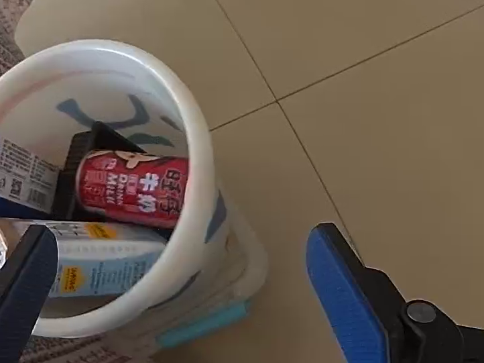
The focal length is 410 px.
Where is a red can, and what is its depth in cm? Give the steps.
Location: (126, 188)
Endpoints: (127, 221), (134, 153)
Apparent size = √((134 - 127)² + (221 - 153)²) = 68 px
Physical size ≈ 4.8 cm
Distance from the camera = focal length · physical size / apparent size = 410 · 4.8 / 68 = 28.9 cm
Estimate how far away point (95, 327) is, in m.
0.189
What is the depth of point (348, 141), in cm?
51.4
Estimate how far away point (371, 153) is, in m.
0.499
